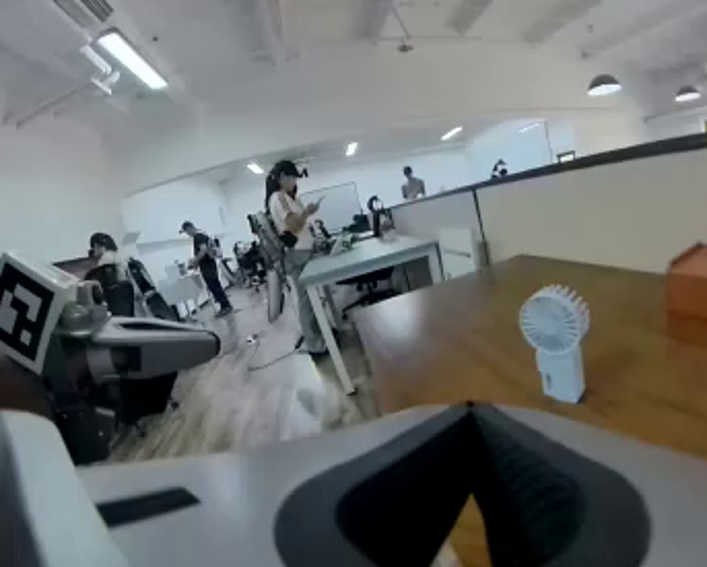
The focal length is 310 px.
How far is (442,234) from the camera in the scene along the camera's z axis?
144.2 cm

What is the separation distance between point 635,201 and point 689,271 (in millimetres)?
253

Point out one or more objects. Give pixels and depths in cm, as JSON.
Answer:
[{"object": "fan", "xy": [555, 341], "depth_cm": 27.0}]

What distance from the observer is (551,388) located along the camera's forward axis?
0.981 feet

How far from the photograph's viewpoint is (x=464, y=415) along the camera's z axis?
0.099 meters

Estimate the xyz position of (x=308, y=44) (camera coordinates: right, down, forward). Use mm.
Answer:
(-874, -3231, 3813)

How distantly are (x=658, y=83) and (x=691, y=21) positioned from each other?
1.772m

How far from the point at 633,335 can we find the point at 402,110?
452.9 cm

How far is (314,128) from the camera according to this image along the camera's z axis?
4.189 m

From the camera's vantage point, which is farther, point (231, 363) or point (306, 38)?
point (306, 38)

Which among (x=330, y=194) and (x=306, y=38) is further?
(x=330, y=194)

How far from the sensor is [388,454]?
82 mm

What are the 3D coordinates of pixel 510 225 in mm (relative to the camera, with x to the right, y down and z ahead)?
(542, -203, 984)

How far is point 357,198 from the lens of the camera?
18.019 feet

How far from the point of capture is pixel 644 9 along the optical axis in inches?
81.08

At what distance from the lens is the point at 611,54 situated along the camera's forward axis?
3.244 metres

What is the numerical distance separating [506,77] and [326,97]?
2791mm

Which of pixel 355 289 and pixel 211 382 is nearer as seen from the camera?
pixel 211 382
